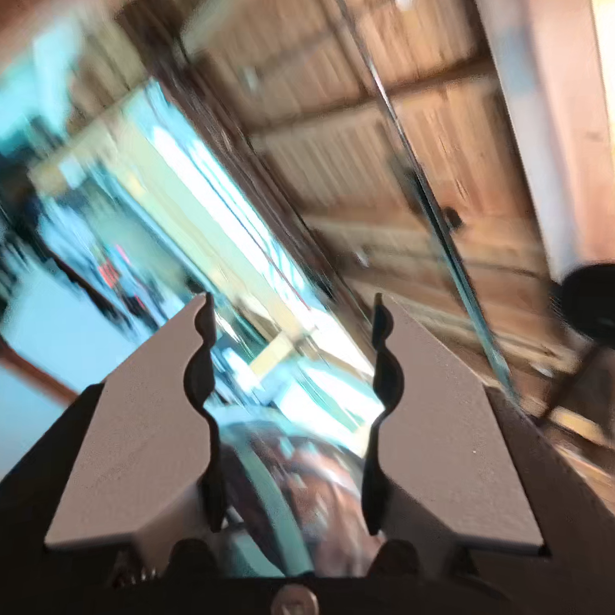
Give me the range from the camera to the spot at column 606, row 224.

about 2.20 m

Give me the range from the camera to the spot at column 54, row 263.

about 3.01 m

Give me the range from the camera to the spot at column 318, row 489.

about 0.21 m

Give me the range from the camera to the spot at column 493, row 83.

about 2.43 m

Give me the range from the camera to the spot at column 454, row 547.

about 0.06 m

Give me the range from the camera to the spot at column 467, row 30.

about 2.61 m

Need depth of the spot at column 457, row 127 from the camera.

about 3.17 m

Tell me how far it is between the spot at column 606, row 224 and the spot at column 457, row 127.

about 1.41 m

